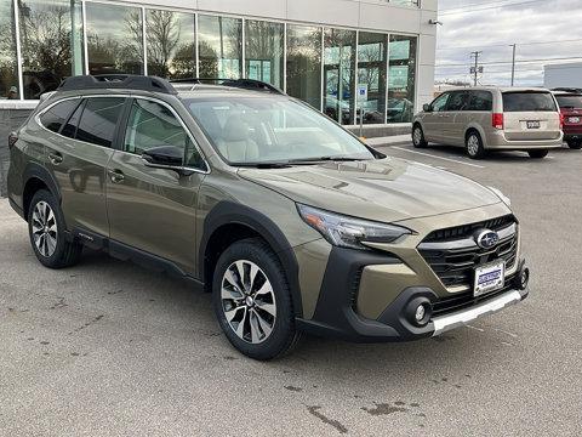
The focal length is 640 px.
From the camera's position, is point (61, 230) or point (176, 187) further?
point (61, 230)

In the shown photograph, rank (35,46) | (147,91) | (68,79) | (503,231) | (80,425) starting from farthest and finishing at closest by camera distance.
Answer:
(35,46) → (68,79) → (147,91) → (503,231) → (80,425)

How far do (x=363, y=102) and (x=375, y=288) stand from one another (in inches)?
670

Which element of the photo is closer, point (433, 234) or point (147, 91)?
point (433, 234)

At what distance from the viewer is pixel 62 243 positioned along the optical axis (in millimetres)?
5697

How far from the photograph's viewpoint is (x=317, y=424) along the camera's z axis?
10.6ft

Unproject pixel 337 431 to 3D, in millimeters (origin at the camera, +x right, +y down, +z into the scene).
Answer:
(230, 1053, 3152)

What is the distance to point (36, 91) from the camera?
43.2 feet

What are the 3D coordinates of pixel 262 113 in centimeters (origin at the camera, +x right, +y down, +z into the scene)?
(-22, -81, 492)

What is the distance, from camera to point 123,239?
4922 millimetres

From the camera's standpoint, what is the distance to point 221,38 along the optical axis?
1682 cm

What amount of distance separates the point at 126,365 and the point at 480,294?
2.16 metres

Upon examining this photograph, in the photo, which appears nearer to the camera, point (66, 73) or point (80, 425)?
point (80, 425)

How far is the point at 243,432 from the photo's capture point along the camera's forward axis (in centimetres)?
312

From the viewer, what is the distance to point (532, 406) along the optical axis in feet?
11.3

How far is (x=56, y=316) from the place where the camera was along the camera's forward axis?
4.69 m

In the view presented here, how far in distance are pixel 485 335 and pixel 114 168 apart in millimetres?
2991

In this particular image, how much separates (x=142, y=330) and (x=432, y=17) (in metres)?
19.9

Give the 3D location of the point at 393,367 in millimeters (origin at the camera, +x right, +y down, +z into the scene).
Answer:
(627, 911, 3919)

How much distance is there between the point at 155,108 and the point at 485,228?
8.36 ft

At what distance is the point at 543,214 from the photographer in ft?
29.7

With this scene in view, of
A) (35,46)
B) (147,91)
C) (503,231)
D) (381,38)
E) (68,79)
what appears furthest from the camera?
(381,38)

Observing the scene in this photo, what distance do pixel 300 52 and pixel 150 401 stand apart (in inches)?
656
